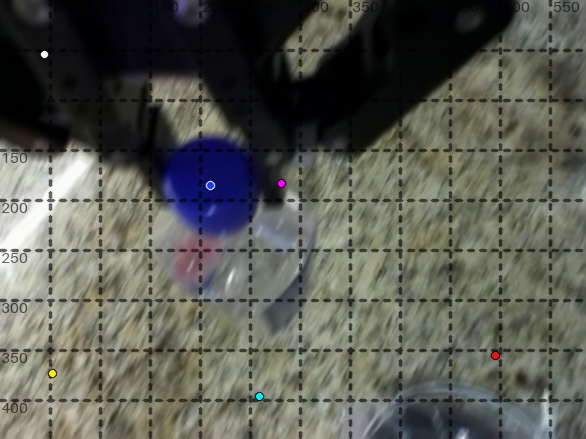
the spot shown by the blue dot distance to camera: 6 in
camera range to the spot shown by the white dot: 3 in
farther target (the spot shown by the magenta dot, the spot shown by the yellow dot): The spot shown by the yellow dot
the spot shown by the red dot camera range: 15 in
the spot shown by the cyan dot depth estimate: 15 in
